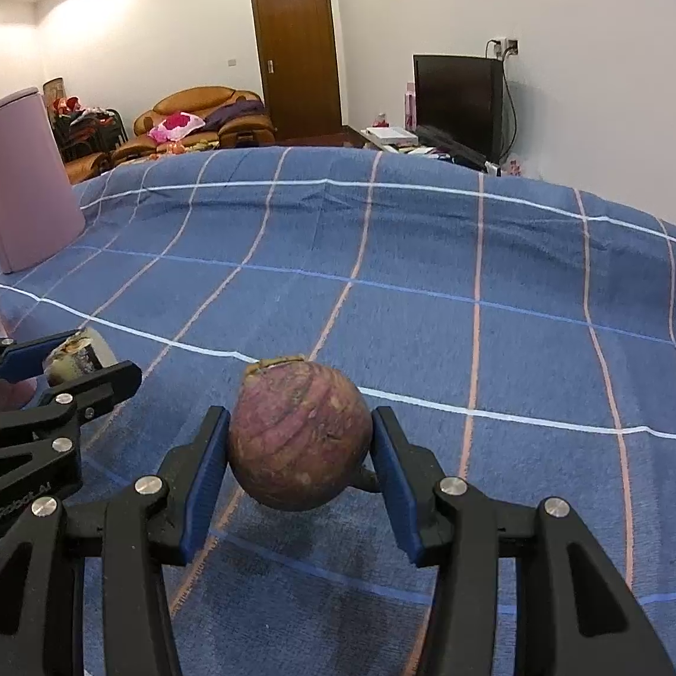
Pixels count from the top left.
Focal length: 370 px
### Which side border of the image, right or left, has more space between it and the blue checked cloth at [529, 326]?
Left.

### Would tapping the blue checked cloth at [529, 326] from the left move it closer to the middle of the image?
No.

